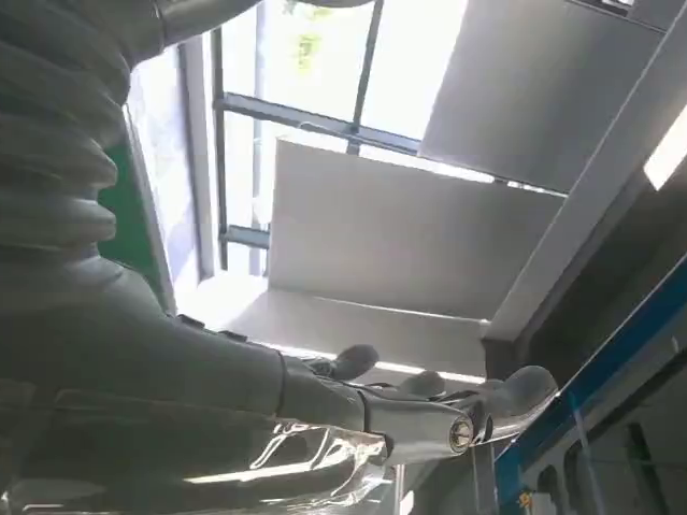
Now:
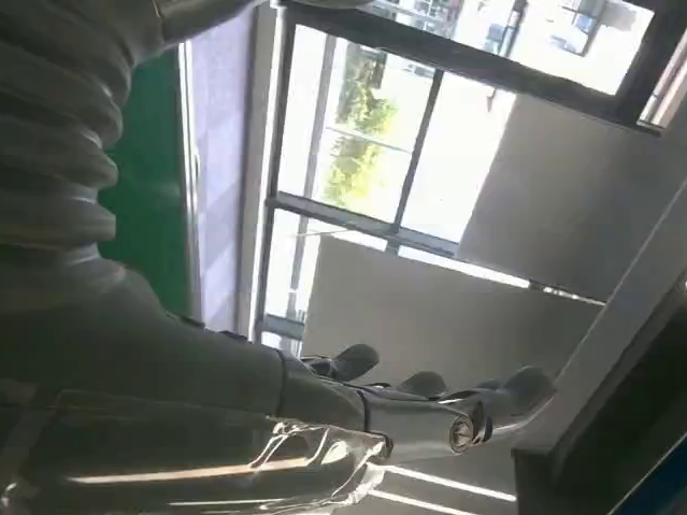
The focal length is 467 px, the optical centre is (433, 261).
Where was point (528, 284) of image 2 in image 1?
[493, 179]
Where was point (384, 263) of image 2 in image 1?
[346, 167]
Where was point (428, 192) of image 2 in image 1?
[386, 88]
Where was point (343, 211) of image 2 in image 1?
[298, 111]
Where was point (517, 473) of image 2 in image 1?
[487, 359]
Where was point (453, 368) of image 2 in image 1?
[420, 273]
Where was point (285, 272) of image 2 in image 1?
[244, 182]
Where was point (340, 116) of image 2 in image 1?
[285, 8]
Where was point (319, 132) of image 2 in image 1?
[263, 26]
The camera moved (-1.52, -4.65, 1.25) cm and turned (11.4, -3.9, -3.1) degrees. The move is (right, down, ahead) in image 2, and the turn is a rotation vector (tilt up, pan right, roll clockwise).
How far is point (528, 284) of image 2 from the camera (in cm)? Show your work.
In image 1: (493, 179)
Lens distortion: small
Corrected for the turn = (493, 179) rotated by (-11.4, 3.9, 3.1) degrees = (526, 277)
Disparity in y = 277 - 284 = -7 px, too small to triangulate
Depth ≈ 309.4 cm
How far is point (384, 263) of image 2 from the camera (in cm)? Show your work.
In image 1: (346, 167)
Lens distortion: small
Corrected for the turn = (346, 167) rotated by (-11.4, 3.9, 3.1) degrees = (383, 258)
Disparity in y = 258 - 263 = -5 px, too small to triangulate
Depth ≈ 304.4 cm
